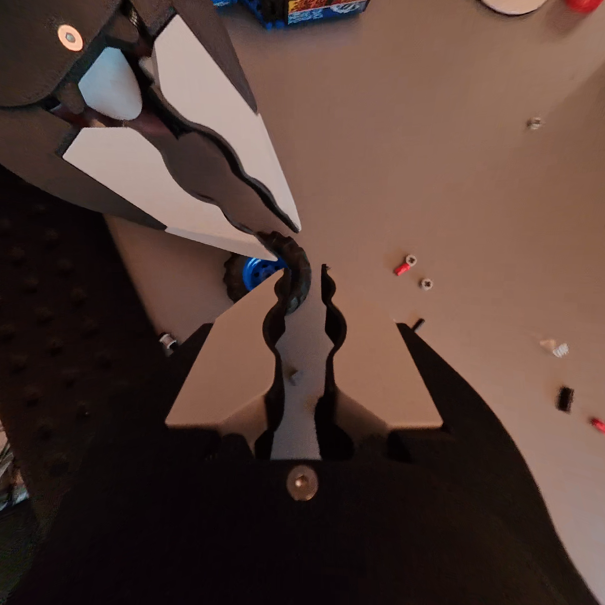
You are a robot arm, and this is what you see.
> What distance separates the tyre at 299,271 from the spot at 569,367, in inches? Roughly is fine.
I'd say 8 in.
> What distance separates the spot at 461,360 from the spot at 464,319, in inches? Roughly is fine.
I'd say 1 in.
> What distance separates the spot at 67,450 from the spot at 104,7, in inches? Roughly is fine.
I'd say 8 in.
